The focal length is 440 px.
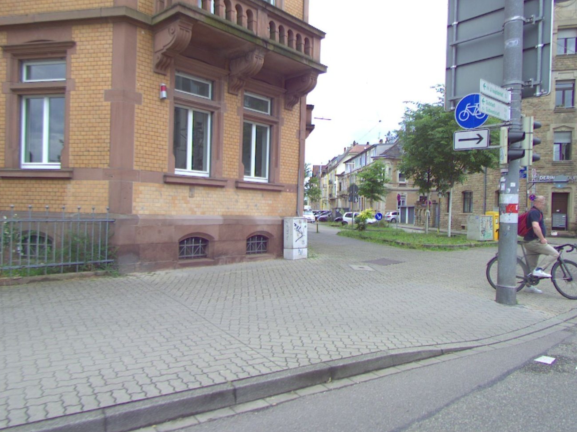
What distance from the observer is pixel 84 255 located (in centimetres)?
756

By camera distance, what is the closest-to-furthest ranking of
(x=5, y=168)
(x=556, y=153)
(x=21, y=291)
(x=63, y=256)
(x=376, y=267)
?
(x=21, y=291)
(x=63, y=256)
(x=5, y=168)
(x=376, y=267)
(x=556, y=153)

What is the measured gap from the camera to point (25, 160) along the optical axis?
8.67 meters

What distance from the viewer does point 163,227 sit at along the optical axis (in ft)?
28.4

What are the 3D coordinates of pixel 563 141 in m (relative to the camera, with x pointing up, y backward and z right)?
(5.00, -31.97, 19.01)

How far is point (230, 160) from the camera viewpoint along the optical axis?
10.1 m

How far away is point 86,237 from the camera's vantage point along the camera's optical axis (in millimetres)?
7715

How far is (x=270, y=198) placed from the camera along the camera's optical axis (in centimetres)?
1114

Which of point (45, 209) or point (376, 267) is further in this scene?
point (376, 267)

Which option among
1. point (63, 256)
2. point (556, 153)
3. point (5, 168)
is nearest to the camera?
point (63, 256)

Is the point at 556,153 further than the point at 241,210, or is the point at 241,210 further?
the point at 556,153

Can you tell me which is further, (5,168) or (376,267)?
(376,267)

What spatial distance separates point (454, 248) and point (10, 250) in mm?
13067

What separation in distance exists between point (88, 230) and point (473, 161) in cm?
1779

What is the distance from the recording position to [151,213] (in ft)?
27.9

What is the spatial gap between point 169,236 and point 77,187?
1963mm

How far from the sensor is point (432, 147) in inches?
787

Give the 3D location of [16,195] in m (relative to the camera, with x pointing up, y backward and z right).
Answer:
(0.39, -8.33, -5.39)

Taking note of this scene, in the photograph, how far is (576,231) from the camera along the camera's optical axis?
3148cm

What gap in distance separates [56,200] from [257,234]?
4718 millimetres

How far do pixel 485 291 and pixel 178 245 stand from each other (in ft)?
19.5

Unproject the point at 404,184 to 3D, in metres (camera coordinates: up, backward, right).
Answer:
(4.46, -66.78, 17.14)

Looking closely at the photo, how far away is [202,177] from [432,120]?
1487 cm
